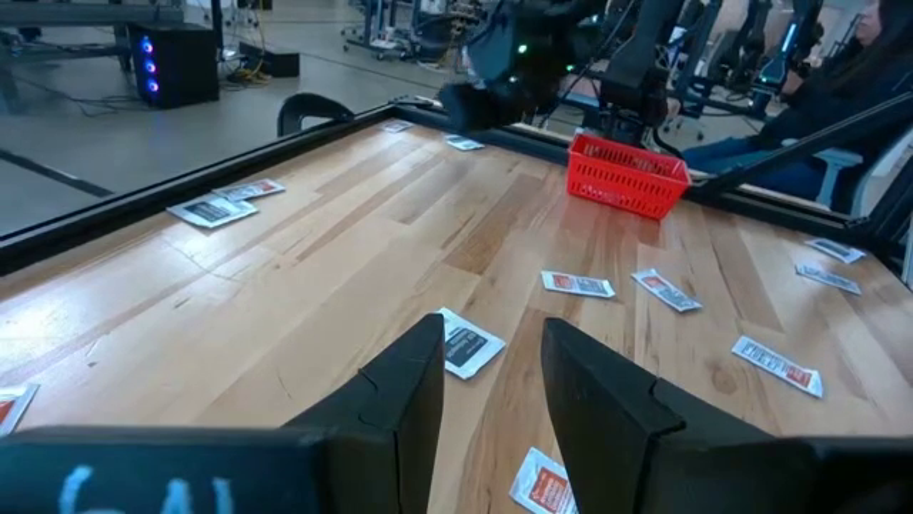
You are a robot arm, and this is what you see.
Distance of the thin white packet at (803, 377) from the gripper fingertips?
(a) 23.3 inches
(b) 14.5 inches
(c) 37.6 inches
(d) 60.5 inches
(b)

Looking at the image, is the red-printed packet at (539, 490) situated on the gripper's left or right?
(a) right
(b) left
(a)

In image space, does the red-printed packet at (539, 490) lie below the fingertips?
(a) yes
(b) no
(a)

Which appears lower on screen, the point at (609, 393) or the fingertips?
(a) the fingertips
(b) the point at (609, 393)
(b)

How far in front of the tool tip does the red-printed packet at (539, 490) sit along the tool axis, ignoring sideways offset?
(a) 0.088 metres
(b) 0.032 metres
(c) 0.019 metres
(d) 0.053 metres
(a)

